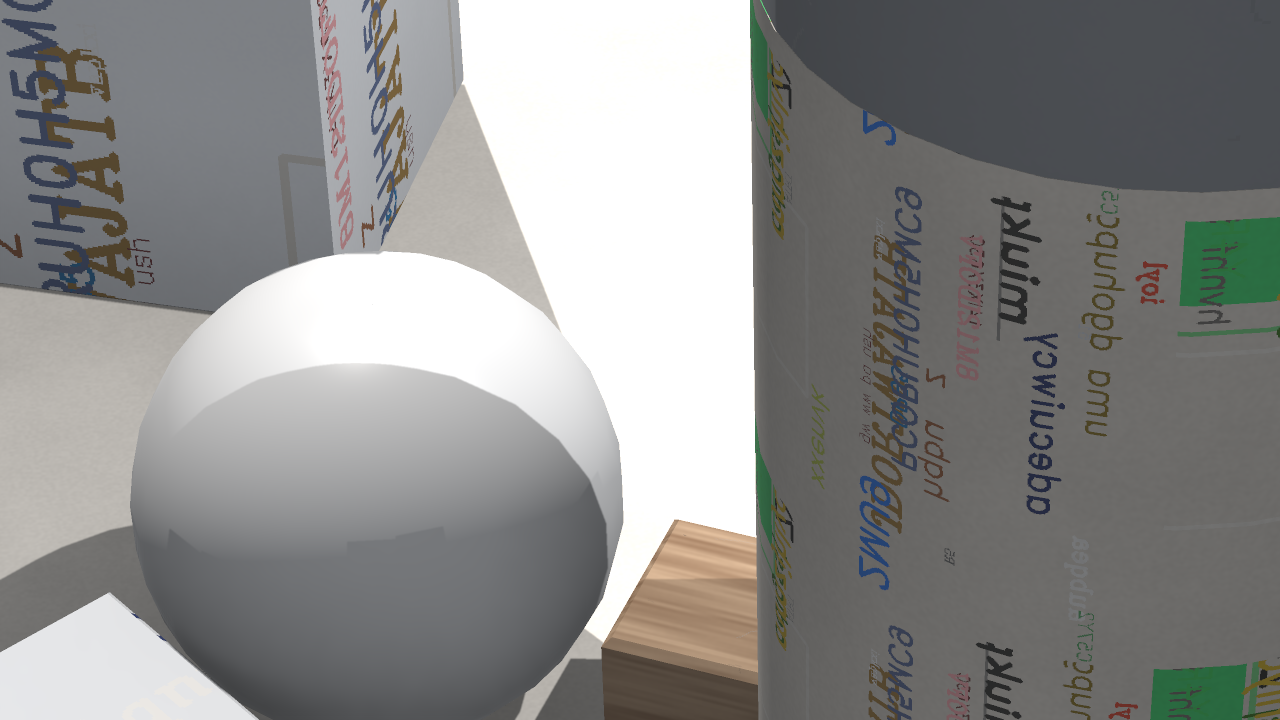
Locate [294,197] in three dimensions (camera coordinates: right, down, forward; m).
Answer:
(-0.053, -0.025, 0.616)

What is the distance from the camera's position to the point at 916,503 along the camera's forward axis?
429 millimetres

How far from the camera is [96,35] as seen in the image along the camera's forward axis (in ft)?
1.989

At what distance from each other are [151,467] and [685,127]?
16.6 cm

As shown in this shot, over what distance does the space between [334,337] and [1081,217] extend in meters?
0.152

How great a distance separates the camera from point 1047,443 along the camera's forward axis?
1.361ft

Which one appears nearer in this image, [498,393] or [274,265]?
[498,393]

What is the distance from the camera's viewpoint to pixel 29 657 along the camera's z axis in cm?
53.1

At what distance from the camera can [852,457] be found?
434 millimetres

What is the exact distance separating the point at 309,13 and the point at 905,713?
0.616 feet

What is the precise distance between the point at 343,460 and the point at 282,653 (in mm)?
28

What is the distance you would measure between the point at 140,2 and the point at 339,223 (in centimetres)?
4.8

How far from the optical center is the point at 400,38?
64.2cm

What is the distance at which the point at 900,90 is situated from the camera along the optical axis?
399 millimetres

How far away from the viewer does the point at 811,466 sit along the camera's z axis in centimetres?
44.3

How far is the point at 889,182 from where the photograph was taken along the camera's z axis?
407mm

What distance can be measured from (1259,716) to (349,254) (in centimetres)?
15.8

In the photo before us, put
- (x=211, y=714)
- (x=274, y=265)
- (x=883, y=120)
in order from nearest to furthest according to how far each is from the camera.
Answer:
(x=883, y=120)
(x=211, y=714)
(x=274, y=265)

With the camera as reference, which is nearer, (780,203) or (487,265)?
(780,203)

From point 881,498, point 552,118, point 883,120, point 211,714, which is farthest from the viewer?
point 552,118

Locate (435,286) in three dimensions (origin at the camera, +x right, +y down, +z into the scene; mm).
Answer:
(-27, -10, 532)

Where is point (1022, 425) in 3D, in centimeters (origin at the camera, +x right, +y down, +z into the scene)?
(3.9, 0.7, 41.5)

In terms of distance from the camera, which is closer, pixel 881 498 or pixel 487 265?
pixel 881 498
